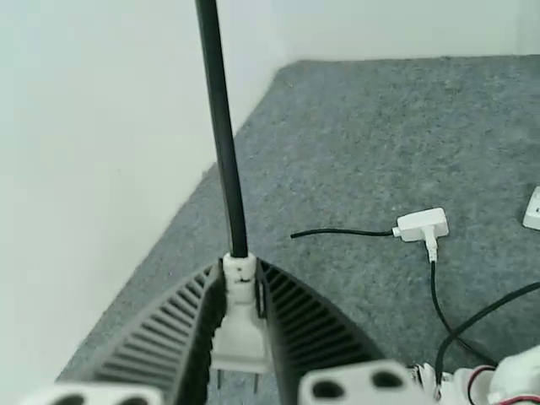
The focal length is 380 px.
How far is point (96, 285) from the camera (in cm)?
52.9
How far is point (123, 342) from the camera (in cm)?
8.7
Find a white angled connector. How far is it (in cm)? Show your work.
Pixel: (426, 225)
Edges: (416, 241), (439, 208)
Size in pixels = sqrt((439 - 416)**2 + (241 - 208)**2) = 40 px
Physical size ~ 4.5 cm
Depth = focal length * physical size / size in pixels = 380 * 4.5 / 40 = 42.8 cm
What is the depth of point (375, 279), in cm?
42.5
